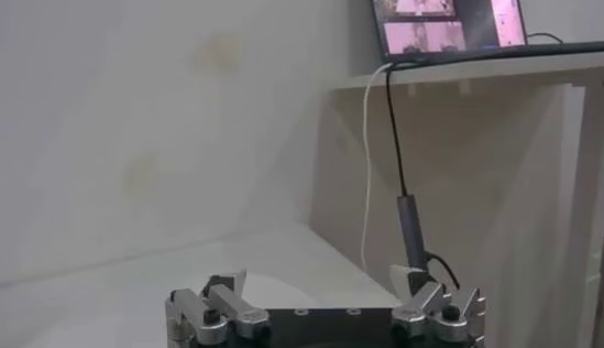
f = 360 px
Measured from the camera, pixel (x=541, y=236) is 39 inches away.
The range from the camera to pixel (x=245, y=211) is 27 inches.
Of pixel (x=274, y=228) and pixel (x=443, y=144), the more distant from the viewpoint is pixel (x=443, y=144).
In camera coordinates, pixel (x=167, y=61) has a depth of 23 inches.
